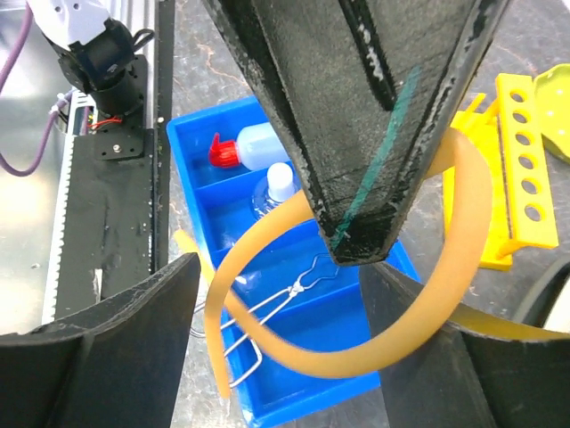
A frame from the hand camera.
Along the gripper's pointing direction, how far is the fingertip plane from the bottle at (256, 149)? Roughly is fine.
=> approx. 267 millimeters
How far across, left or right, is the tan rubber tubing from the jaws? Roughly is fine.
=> 34 millimeters right
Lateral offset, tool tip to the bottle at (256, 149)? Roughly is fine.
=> 31 millimeters left
